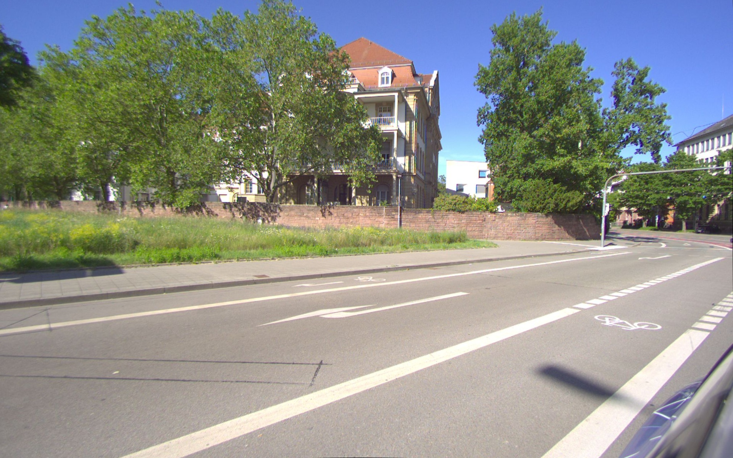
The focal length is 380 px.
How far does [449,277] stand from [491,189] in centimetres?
6114

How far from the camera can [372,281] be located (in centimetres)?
986

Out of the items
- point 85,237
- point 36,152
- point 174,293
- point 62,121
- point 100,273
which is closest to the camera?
point 174,293

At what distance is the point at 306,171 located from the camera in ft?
139

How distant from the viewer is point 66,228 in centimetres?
1206

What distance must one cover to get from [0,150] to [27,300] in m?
44.6

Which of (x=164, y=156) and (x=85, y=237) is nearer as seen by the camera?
(x=85, y=237)

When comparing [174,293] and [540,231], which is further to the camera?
[540,231]

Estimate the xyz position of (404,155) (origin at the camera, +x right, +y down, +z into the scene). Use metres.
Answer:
(4.81, -7.42, 42.37)

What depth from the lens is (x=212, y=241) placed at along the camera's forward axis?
44.2ft

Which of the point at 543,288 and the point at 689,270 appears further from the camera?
the point at 689,270

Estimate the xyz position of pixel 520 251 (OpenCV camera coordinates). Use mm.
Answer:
(8080, 1311, 19301)

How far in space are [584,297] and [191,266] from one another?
384 inches

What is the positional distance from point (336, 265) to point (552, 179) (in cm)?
2706

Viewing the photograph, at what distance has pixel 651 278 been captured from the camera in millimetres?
11102

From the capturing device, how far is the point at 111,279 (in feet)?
27.6

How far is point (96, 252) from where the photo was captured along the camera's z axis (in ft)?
36.2

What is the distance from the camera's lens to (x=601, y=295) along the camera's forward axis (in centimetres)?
816

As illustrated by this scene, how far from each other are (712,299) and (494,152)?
110ft

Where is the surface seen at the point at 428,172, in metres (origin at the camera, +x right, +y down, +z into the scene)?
(9.36, -6.98, 52.83)

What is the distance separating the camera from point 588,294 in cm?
829

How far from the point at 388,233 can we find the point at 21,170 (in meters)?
46.5

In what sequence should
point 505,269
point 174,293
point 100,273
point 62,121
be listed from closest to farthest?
point 174,293 → point 100,273 → point 505,269 → point 62,121
